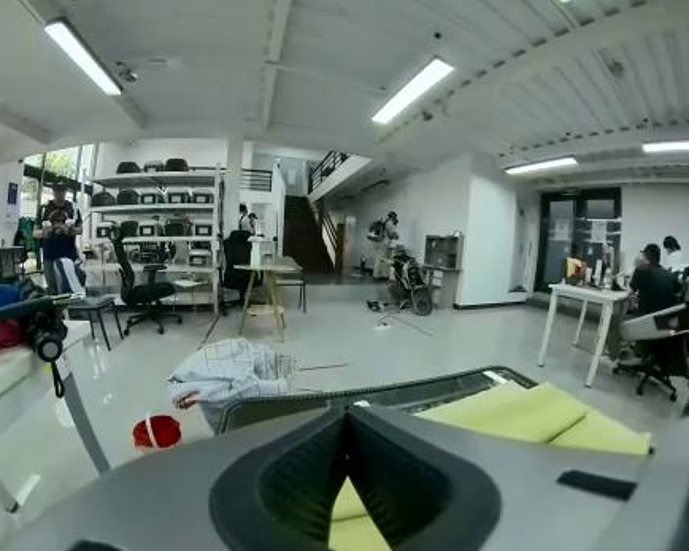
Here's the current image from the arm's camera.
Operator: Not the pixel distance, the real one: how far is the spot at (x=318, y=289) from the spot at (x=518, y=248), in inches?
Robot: 165.8 in
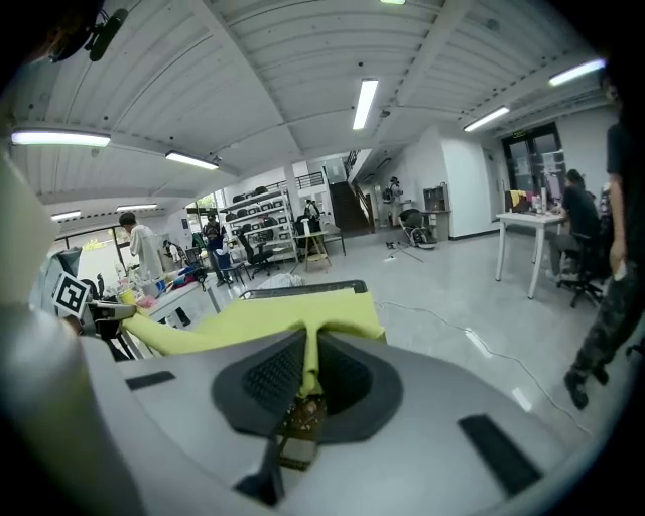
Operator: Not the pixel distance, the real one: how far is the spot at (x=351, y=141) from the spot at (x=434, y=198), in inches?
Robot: 99.2 in
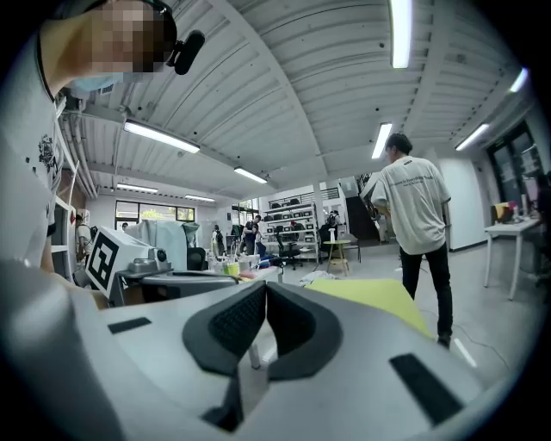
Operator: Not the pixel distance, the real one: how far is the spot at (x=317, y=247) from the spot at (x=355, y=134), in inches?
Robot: 117.7 in
